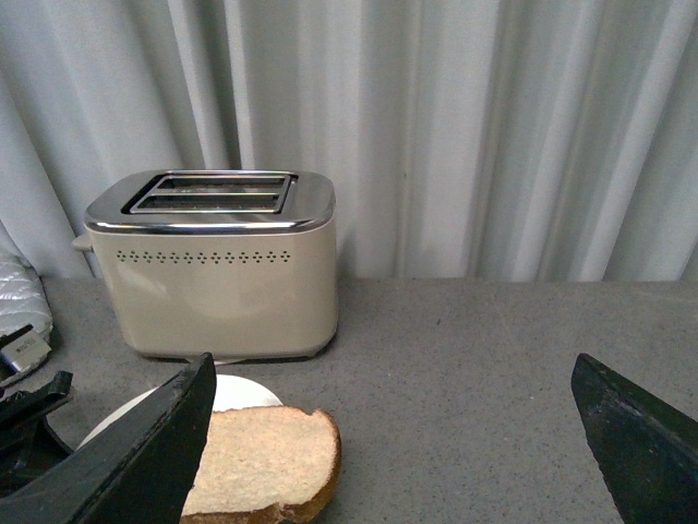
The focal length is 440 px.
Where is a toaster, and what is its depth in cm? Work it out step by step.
Pixel: (213, 268)
Endpoints: (100, 266), (335, 266)
Span in the image = 335 - 100 = 235 px
Physical span ≈ 23.6 cm
Depth = focal length × physical span / span in the image = 440 × 23.6 / 235 = 44.2 cm
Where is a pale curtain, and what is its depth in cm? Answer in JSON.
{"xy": [491, 131], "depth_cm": 58.1}
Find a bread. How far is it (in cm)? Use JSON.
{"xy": [262, 464], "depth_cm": 32.0}
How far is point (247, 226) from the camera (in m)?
0.403
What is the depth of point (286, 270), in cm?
43.1
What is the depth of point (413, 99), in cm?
59.0
